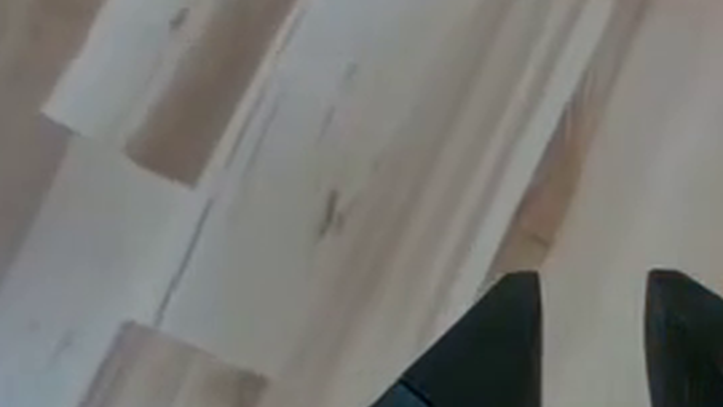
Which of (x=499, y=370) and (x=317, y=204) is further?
(x=317, y=204)

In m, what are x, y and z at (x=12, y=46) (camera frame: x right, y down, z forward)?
(-0.092, -0.043, 0.252)

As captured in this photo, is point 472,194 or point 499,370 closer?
point 499,370

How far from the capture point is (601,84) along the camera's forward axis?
0.886 feet

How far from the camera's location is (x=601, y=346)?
27.4cm

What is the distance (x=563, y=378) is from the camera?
0.895ft

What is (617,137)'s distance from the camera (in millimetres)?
271

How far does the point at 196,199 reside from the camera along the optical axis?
0.850ft

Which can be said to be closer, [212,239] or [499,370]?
[499,370]

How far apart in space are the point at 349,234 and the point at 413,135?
0.035 meters

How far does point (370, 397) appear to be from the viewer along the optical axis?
0.267 m

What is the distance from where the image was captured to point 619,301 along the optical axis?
274mm

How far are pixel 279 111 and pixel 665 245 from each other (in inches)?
5.11

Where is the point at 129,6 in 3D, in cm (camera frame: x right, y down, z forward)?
(-6.3, -5.5, 25.5)

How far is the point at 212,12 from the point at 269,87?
0.026m

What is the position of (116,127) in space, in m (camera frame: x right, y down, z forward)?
(-0.066, -0.022, 0.256)

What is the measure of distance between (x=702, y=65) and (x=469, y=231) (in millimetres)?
96

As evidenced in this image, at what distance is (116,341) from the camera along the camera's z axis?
0.258 metres

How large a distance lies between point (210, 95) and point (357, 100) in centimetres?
4.2

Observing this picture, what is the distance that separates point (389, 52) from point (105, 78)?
7.9 cm

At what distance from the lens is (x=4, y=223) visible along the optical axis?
25.4cm
